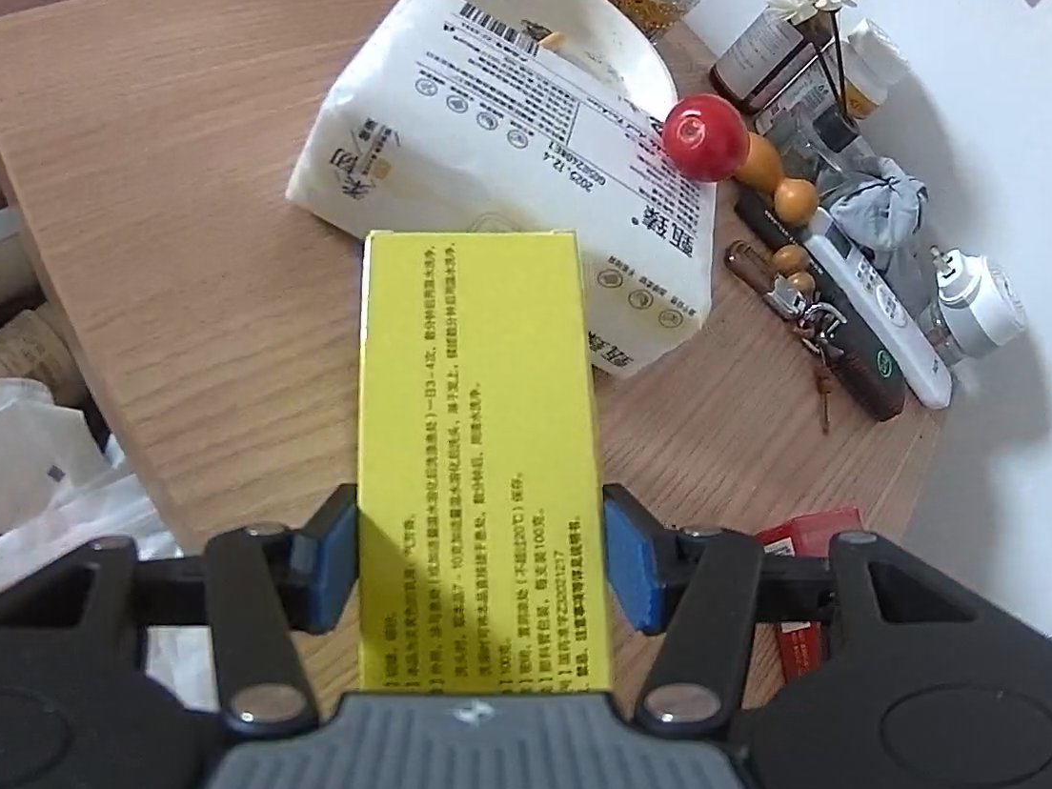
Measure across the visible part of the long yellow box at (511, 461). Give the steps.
Physical size ≈ 4.3 cm
Opposite edges: (357, 463), (598, 461)
Size in pixels = √((598 − 357)² + (463 − 461)²) = 241 px
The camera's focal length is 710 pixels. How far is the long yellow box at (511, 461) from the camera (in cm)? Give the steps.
Distance = focal length × physical size ÷ size in pixels = 710 × 4.3 ÷ 241 = 12.7 cm
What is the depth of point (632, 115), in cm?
24.6
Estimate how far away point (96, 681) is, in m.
0.055
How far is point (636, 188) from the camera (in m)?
0.223
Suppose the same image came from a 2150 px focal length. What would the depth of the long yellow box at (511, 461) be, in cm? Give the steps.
Distance = focal length × physical size ÷ size in pixels = 2150 × 4.3 ÷ 241 = 38.4 cm
